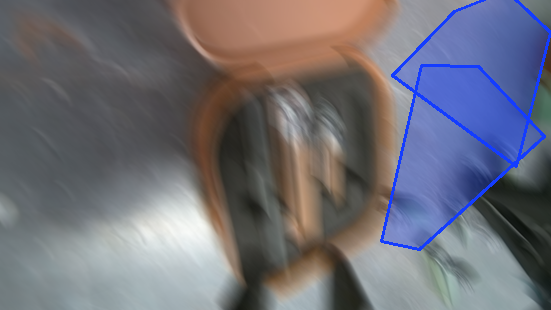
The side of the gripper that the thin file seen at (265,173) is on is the left.
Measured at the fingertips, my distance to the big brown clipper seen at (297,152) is 5 cm.
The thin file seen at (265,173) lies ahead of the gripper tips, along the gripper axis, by 4 cm.
